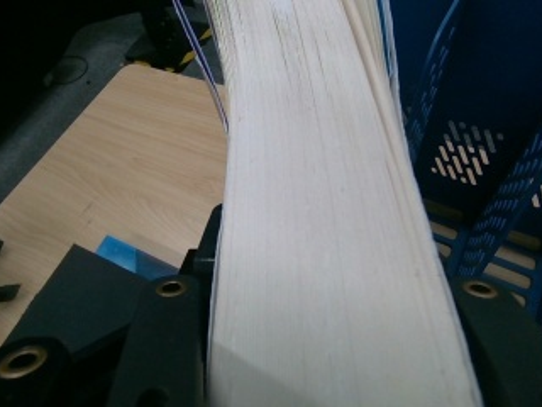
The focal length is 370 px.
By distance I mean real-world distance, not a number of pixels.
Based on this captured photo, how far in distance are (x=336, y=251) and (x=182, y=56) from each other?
1.749 metres

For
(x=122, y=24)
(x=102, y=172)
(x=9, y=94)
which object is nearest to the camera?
(x=102, y=172)

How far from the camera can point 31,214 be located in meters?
0.551

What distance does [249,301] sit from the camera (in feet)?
0.232

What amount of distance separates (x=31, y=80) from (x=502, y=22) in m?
1.792

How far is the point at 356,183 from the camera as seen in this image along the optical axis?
8.3 centimetres

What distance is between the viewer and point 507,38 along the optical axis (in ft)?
0.844

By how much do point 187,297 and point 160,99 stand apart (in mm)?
616

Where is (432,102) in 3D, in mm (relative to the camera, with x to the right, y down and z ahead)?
(140, -87, 317)

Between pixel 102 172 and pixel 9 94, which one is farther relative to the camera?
pixel 9 94

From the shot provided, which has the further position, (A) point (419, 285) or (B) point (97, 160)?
(B) point (97, 160)

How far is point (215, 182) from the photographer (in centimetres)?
52.2

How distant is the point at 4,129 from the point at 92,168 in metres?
1.344

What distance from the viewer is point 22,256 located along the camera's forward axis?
20.28 inches

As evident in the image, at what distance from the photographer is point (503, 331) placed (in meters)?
0.061

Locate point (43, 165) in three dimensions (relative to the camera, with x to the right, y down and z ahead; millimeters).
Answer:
(-374, -63, 598)

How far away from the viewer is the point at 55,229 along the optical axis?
0.529 metres
